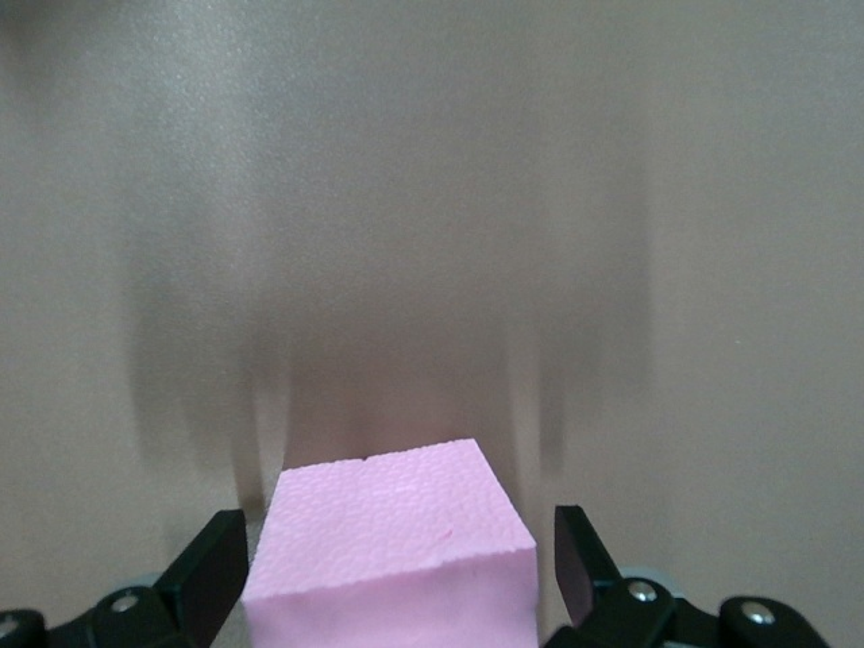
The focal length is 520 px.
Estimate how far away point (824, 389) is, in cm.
18.4
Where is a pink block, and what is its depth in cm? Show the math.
Pixel: (400, 550)
Edge pixels: (259, 544), (533, 544)
Apparent size = 533 - 259 = 274 px
Actual size ~ 6.2 cm
Depth = focal length * actual size / apparent size = 520 * 6.2 / 274 = 11.8 cm
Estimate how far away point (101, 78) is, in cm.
13.6
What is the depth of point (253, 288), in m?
0.150
